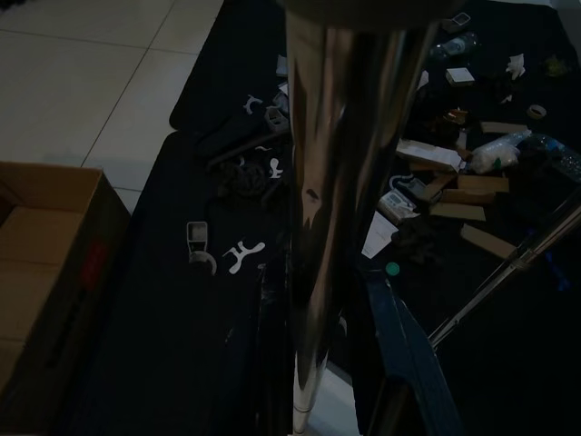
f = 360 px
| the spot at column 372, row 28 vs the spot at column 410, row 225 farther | the spot at column 410, row 225 |
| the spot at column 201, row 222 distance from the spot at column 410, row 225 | 0.46 meters |
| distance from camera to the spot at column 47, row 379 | 0.60 meters |
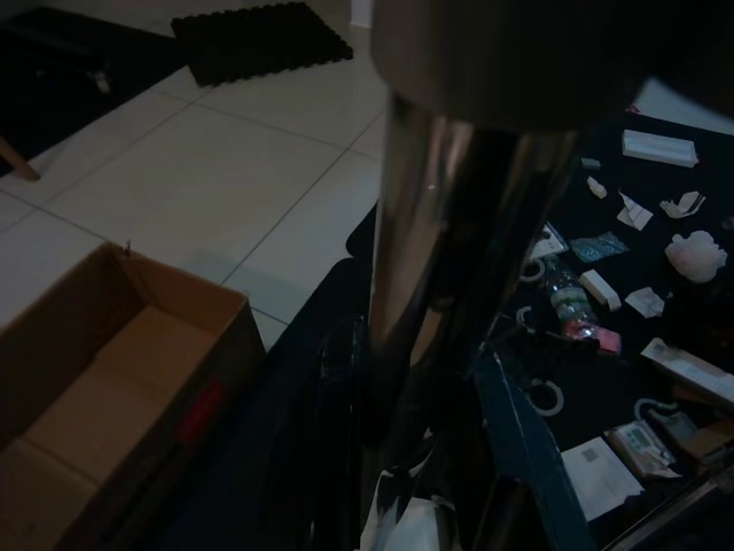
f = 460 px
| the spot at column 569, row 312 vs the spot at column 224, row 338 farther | the spot at column 569, row 312 |
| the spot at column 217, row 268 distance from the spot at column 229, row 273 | 0.03 meters |
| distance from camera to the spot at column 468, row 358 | 0.07 meters |
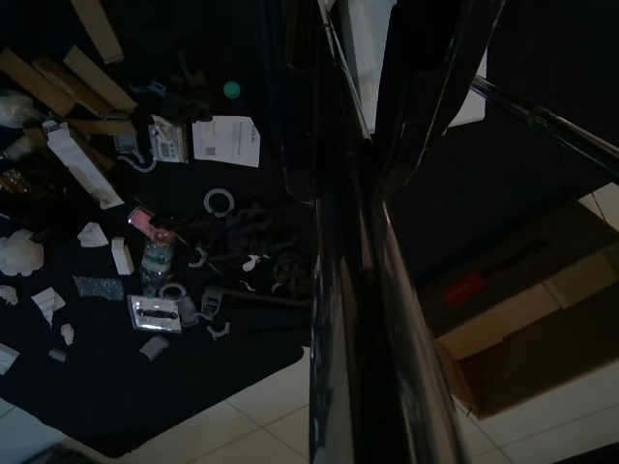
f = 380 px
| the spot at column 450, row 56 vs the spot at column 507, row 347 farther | the spot at column 507, row 347 |
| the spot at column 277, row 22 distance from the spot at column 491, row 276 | 0.83 meters |
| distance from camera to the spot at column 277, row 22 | 0.06 meters |
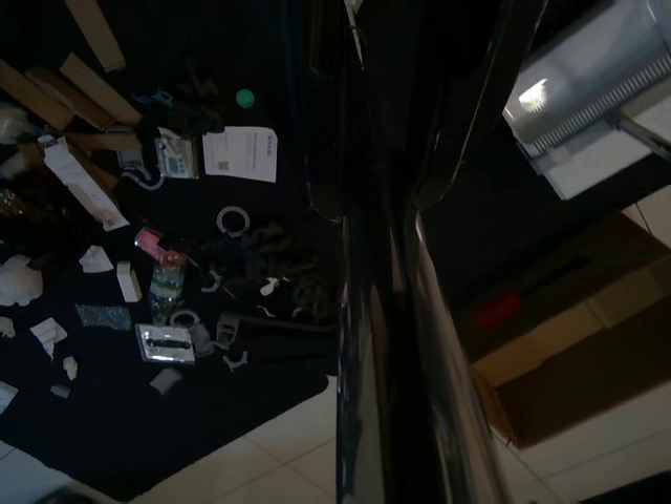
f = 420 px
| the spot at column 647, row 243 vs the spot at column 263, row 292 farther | the spot at column 263, row 292 |
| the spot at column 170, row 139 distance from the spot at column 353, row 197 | 0.73 meters |
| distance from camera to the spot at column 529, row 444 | 0.88 meters |
